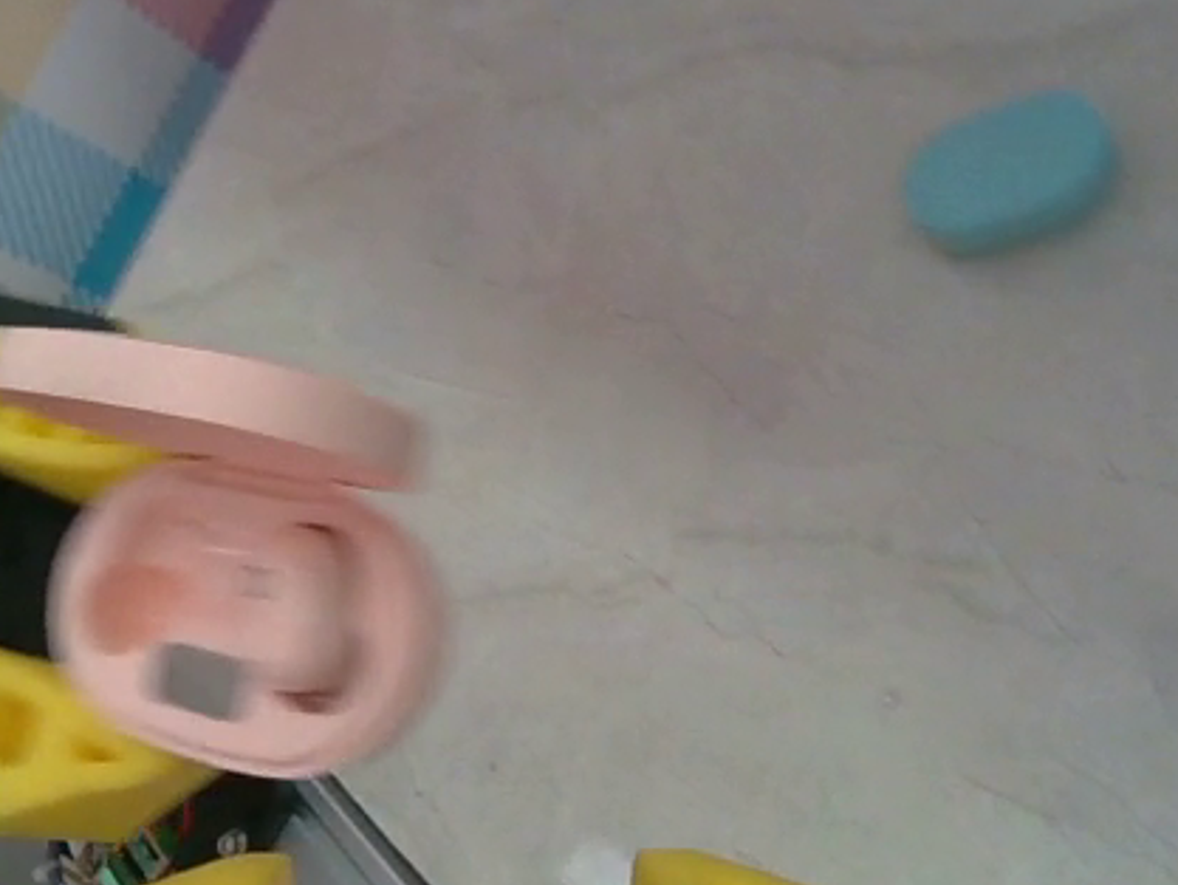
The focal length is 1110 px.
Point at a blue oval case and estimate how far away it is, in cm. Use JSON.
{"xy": [1007, 171], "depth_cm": 34.2}
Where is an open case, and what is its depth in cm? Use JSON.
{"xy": [244, 614], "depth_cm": 14.9}
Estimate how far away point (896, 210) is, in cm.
38.6
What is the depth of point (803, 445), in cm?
38.5
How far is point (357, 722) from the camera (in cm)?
14.1
